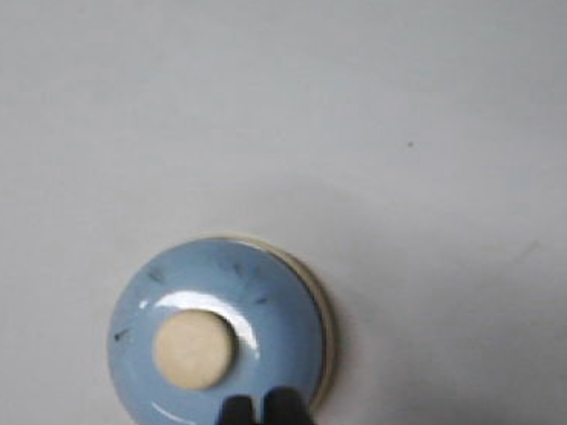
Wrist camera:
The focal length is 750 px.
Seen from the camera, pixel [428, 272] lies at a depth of 0.22 meters.
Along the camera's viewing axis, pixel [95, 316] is 0.23 meters out.
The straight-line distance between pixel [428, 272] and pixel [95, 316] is 0.10 meters.
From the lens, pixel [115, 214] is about 0.23 meters away.
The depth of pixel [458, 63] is 0.23 meters.
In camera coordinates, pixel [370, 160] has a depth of 0.23 meters.
